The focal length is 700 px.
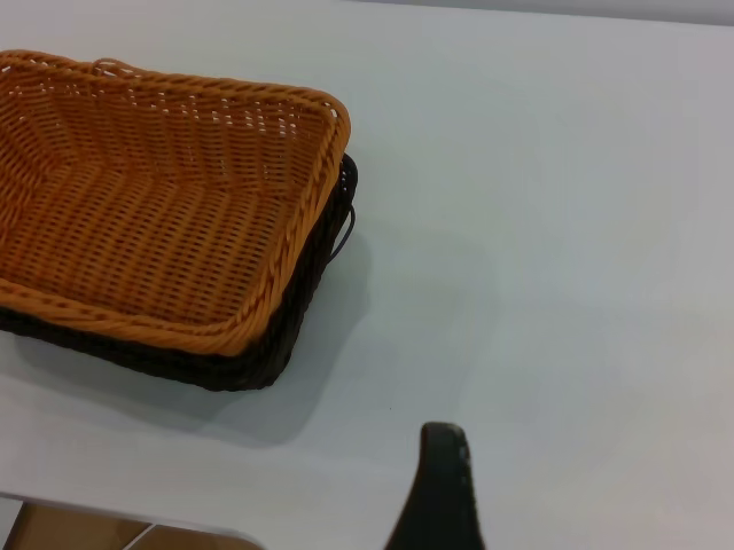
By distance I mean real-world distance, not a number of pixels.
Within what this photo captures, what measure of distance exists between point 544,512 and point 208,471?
223 millimetres

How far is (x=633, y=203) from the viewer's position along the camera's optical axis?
0.580 m

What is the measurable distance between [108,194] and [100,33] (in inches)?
10.14

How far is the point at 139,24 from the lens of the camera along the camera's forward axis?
73.4 cm

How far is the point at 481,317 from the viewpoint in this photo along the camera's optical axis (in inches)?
20.77

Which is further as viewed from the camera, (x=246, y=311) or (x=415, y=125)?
(x=415, y=125)

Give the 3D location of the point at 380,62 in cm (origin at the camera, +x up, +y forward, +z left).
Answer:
(21.5, 68.8, -1.9)

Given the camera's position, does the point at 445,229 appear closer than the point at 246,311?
No

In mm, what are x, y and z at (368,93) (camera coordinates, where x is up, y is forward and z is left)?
(179, 665, -8)

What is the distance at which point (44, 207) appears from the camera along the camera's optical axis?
56.0 centimetres

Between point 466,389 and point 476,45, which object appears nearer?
point 466,389

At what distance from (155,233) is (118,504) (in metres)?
0.199

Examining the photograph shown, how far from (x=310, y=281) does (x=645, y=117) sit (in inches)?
14.42

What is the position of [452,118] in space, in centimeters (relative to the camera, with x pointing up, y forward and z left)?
(15.0, 64.2, -8.4)

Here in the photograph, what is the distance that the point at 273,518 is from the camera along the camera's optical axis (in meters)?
0.456

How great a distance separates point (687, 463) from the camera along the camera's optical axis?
0.461 meters

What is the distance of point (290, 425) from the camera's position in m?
0.489

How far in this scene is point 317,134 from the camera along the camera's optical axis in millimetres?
486

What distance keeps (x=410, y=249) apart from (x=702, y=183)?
252mm

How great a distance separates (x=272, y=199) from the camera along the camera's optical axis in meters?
0.544

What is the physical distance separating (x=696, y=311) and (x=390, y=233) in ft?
0.783
